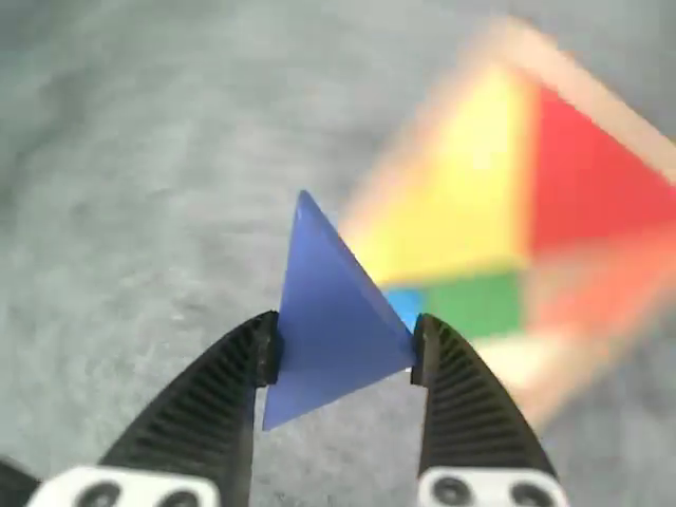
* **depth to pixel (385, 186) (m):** 0.168
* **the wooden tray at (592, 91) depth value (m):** 0.150
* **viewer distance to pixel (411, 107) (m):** 0.156
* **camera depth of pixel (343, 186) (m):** 0.167
